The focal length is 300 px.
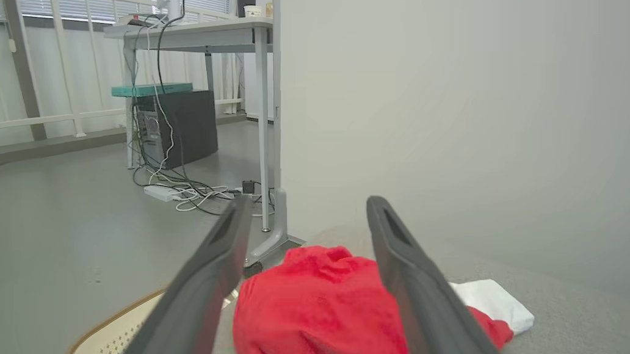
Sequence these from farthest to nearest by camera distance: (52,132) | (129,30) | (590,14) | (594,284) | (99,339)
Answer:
(52,132), (129,30), (594,284), (99,339), (590,14)

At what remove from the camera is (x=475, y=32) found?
1.961 feet

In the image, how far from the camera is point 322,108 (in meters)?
0.840

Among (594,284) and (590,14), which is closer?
(590,14)

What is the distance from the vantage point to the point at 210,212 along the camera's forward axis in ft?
4.675

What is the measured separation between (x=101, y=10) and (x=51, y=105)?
2.855 ft

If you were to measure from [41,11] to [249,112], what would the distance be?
1.987 m

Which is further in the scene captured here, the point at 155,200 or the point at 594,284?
the point at 155,200

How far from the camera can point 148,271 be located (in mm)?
1021

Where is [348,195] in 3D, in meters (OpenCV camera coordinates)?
(0.098, 0.056, 0.873)

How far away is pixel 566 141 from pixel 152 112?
1.926 metres

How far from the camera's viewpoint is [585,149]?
0.550 metres

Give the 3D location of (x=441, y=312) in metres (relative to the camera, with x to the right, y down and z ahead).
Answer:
(0.026, 0.029, 0.061)

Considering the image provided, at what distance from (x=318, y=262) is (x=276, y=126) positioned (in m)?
0.669

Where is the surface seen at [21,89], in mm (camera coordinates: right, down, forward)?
(-2213, -664, 2181)

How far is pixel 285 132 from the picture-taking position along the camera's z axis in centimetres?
93.8

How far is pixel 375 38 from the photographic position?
0.708m

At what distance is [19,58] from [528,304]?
3166mm

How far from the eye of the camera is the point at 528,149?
602 millimetres

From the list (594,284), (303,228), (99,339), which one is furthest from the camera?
(303,228)

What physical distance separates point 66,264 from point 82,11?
2.255 metres

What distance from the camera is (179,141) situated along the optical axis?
1.930 meters

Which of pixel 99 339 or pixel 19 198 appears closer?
pixel 99 339
